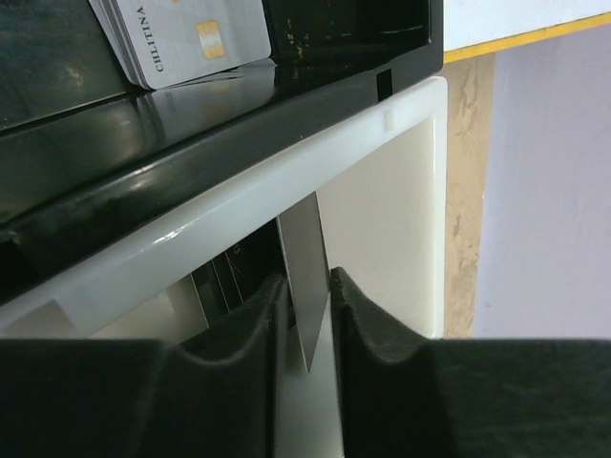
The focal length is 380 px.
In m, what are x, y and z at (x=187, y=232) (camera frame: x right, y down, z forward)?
(-0.021, 0.000, 0.063)

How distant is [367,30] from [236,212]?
0.274 feet

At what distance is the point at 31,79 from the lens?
0.10 metres

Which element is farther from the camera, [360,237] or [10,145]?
[360,237]

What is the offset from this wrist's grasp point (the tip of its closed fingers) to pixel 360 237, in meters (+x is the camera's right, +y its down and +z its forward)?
(0.023, -0.014, 0.018)

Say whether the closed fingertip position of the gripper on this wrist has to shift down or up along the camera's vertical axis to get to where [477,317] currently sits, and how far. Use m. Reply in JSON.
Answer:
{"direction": "down", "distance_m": 0.101}

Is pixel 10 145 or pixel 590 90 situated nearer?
pixel 10 145

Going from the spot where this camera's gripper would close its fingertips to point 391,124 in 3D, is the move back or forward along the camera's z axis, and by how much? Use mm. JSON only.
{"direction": "back", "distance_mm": 47}

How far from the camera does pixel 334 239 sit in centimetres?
17.9

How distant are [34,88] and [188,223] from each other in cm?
8.0

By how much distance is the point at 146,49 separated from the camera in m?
0.11

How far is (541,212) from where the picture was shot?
41.0 cm

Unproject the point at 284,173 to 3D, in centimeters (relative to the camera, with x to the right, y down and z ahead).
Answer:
(-0.6, -1.3, 7.7)

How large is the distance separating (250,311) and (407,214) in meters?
0.08

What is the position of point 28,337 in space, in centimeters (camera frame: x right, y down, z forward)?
(-3.8, 1.4, 5.0)

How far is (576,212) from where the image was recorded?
15.19 inches

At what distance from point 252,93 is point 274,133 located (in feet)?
0.06

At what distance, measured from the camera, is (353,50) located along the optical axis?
0.400ft

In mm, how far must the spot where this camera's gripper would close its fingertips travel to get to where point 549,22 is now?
196

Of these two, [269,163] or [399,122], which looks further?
[399,122]

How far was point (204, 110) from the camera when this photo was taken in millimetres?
78

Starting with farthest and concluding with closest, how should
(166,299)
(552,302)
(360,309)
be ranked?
(552,302) → (166,299) → (360,309)

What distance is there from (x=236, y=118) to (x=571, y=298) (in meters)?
0.49

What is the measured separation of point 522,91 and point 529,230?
155mm

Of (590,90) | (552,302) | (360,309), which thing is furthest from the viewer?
(552,302)

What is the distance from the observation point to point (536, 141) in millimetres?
382

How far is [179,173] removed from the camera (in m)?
0.06
